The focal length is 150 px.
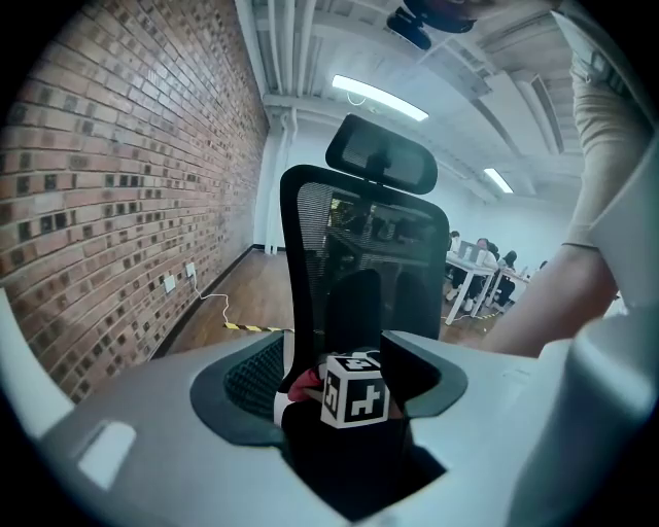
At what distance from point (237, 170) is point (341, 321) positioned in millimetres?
2003

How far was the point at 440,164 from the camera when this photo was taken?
2435 millimetres

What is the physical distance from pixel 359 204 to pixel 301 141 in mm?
2758

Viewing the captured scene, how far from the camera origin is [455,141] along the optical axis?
2.139 m

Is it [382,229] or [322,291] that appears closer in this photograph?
[322,291]

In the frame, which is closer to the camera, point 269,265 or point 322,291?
point 322,291

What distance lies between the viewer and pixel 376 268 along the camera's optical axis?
1.202 feet

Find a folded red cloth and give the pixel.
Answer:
[302,387]

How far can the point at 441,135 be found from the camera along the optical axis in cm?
216.5

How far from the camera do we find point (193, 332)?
83.8cm

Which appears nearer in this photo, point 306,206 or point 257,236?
point 306,206

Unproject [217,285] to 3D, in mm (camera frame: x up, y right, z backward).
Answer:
(-292, -1211, -1434)

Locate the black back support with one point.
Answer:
(405, 252)

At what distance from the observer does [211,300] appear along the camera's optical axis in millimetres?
1216

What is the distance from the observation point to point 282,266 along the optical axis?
7.735ft

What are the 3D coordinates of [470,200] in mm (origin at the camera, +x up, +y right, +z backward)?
(1685, 4009, -3445)

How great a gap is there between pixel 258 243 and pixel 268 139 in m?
1.926

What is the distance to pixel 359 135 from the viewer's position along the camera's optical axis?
0.339 m

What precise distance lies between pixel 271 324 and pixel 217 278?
2.739 feet
